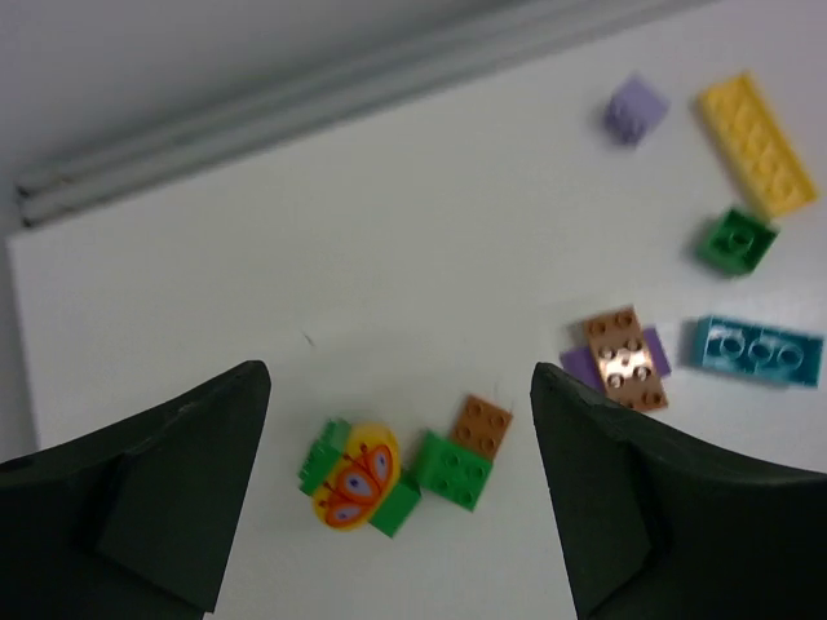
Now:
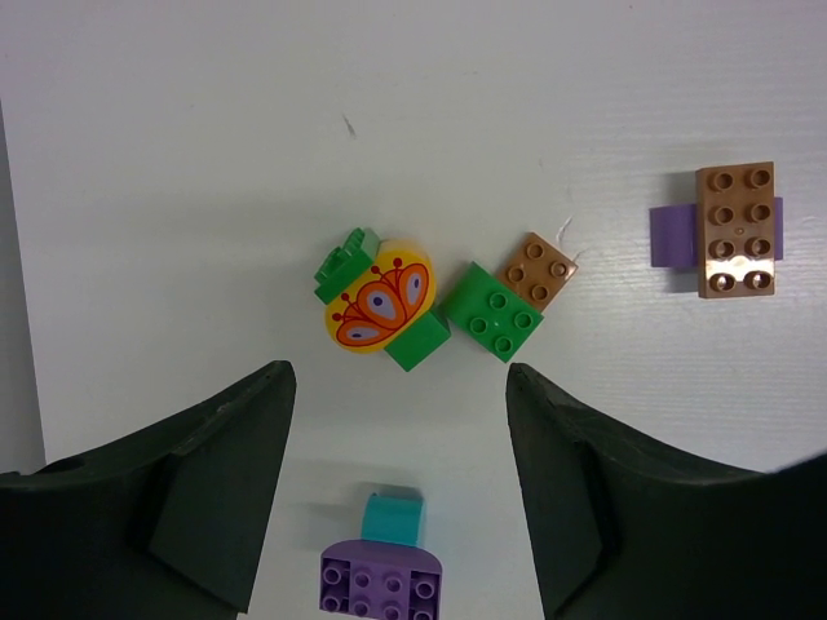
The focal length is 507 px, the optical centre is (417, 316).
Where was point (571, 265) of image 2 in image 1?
[507, 416]
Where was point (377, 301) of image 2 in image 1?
[354, 483]
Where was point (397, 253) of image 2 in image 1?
[362, 439]
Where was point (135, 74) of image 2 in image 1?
[132, 333]
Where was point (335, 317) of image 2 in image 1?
[321, 504]
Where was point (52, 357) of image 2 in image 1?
hidden
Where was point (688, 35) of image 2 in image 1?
[546, 226]
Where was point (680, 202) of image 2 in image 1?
[578, 345]
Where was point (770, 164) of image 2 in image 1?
[631, 307]
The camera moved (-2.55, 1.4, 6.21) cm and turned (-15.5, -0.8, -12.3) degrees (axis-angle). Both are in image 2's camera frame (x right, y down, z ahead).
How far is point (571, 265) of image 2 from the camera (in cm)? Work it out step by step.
Same point in image 1: (507, 416)
Lens distortion: small
Corrected for the turn = (507, 416) rotated by (15.5, 0.8, 12.3) degrees = (504, 296)
Shift in x = 504 − 571 = -67 px
Pixels from centre = 504 − 417 = 87 px
Depth = (focal length × move right − pixels from centre × move ahead) ÷ shift = (507 × (-2.55) − 87 × 6.21) ÷ (-67) = (-1292.85 − 540.27) ÷ (-67) = -1833.12 ÷ (-67) = 27.4 cm
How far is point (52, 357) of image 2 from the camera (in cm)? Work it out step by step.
Same point in image 1: hidden, so can't triangulate
Depth by eye ≈ 33.8 cm
